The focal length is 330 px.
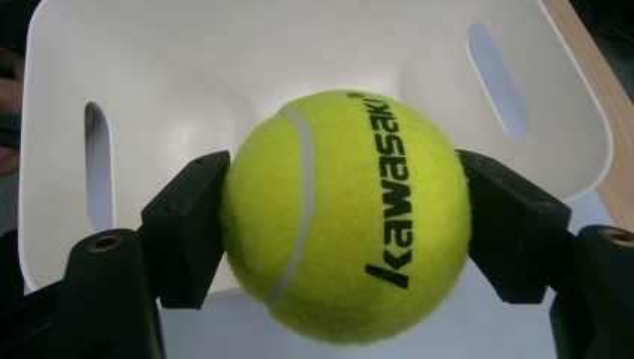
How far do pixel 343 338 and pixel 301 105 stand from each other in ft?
0.20

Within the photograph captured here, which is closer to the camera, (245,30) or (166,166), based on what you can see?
(245,30)

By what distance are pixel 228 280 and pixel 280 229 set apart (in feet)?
0.64

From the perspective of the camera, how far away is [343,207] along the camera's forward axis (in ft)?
0.23

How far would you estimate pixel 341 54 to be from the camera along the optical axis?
0.28 meters

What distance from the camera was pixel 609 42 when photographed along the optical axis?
104.4cm

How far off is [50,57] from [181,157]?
0.410ft

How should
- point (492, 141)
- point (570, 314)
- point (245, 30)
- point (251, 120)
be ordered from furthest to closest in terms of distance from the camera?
point (251, 120) → point (245, 30) → point (492, 141) → point (570, 314)

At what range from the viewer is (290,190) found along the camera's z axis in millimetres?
73

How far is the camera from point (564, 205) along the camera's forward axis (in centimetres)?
7.0

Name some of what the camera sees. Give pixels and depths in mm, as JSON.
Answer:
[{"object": "white plastic bin", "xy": [195, 83], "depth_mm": 273}, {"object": "yellow-green tennis ball", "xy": [347, 217], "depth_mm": 70}]

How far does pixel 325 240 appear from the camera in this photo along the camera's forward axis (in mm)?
70

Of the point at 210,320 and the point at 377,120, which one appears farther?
the point at 210,320

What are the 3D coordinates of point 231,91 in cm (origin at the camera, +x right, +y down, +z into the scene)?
(-7.8, -7.9, 29.5)

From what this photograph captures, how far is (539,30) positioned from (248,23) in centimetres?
18.3

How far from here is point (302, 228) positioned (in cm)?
7.1

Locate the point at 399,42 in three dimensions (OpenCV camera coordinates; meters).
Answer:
(0.071, -0.116, 0.276)

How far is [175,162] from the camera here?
0.927ft
